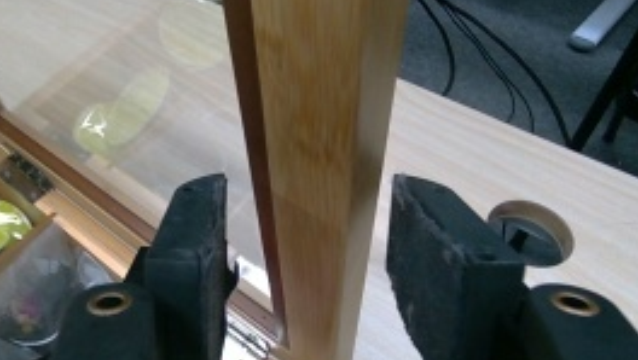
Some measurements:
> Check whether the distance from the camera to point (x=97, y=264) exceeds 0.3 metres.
No
